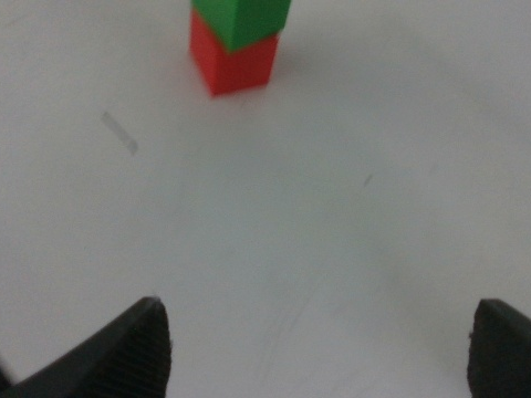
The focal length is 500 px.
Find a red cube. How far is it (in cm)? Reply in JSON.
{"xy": [236, 61], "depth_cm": 37.3}
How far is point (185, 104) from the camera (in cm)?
40.2
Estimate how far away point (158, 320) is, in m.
0.107
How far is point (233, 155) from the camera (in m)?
0.391
